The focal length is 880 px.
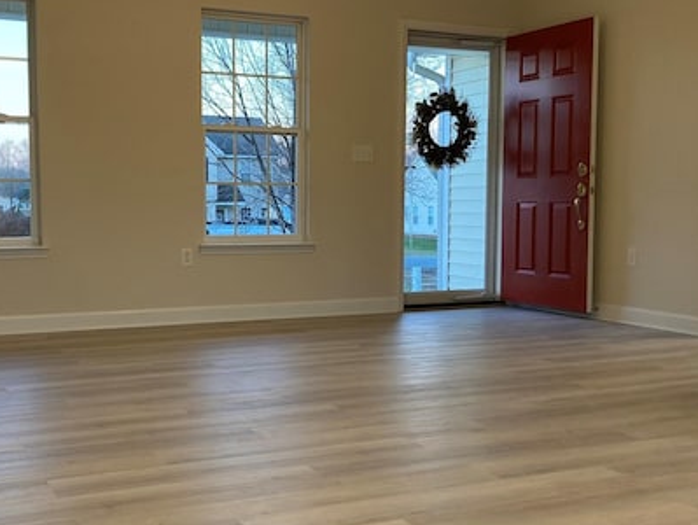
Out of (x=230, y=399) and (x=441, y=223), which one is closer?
(x=230, y=399)

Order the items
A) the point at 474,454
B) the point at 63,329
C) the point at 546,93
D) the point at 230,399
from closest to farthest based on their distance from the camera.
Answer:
the point at 474,454
the point at 230,399
the point at 63,329
the point at 546,93

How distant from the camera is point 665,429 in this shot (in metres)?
3.31

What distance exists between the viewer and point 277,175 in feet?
21.0

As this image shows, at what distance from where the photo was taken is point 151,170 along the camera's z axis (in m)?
5.82

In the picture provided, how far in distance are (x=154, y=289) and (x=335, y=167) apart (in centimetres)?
160

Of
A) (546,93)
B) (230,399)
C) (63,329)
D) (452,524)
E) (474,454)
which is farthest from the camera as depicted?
(546,93)

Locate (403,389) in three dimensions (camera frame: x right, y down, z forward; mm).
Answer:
(241, 568, 3960)

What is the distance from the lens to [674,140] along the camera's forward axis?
5857 mm

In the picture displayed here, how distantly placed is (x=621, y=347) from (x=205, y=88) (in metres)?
3.23

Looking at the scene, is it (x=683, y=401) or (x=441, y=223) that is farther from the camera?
(x=441, y=223)

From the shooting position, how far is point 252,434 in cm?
315

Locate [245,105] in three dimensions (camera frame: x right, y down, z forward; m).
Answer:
(-0.74, -1.12, 6.25)

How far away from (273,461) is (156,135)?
3.51 meters

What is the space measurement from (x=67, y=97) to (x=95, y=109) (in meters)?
0.19

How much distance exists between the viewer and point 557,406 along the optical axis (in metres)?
3.66

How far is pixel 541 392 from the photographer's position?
3930 millimetres

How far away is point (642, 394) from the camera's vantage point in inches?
154

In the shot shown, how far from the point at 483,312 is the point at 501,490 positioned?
4222mm

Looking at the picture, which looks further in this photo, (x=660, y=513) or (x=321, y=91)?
(x=321, y=91)

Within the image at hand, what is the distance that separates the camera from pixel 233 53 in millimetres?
6174

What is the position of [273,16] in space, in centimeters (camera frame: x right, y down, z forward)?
(-54, -174, 621)

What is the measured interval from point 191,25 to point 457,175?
9.03 feet
